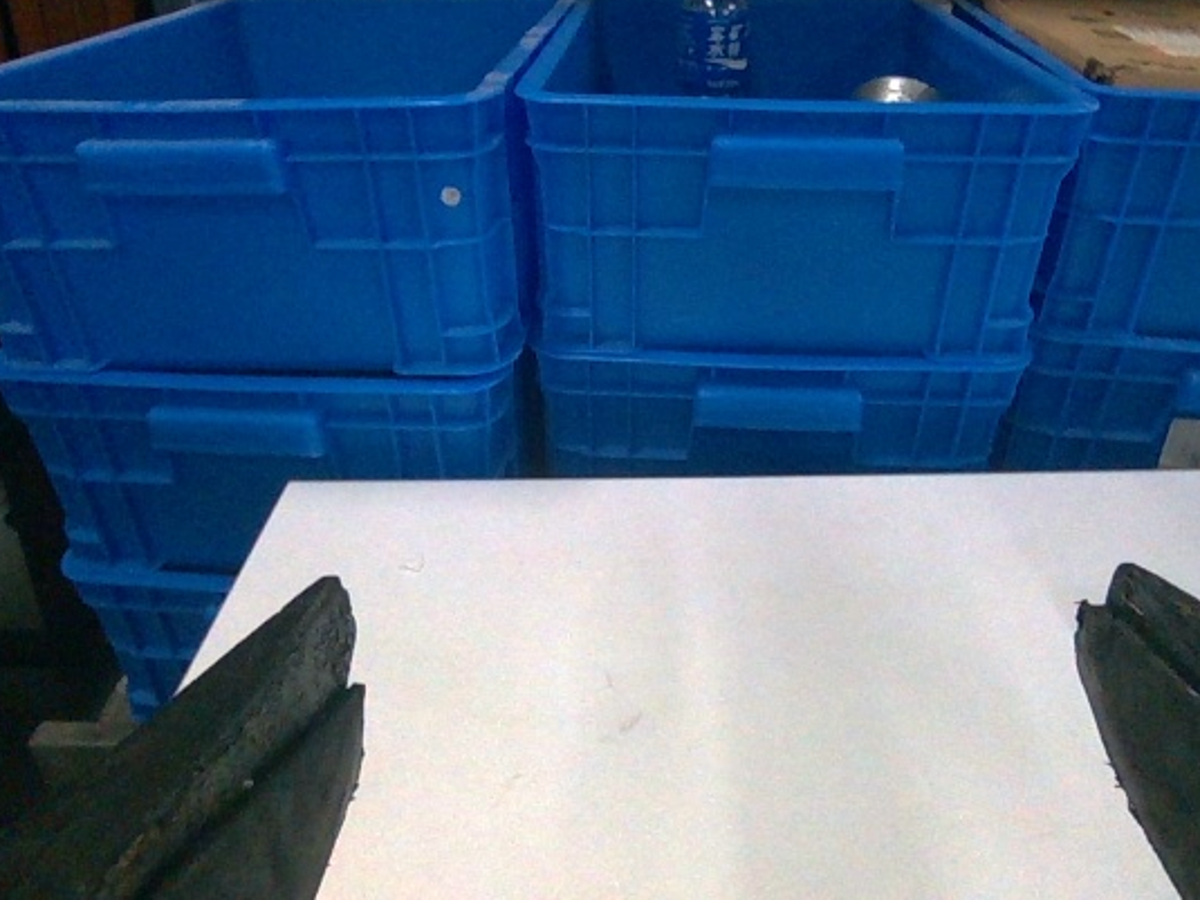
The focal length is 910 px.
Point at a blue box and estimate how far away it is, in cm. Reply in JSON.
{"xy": [169, 463], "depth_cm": 55.9}
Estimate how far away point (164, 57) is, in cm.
67.8
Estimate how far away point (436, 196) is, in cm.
47.4
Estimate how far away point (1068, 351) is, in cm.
59.5
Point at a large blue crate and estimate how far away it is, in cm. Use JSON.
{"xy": [797, 216], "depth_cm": 51.5}
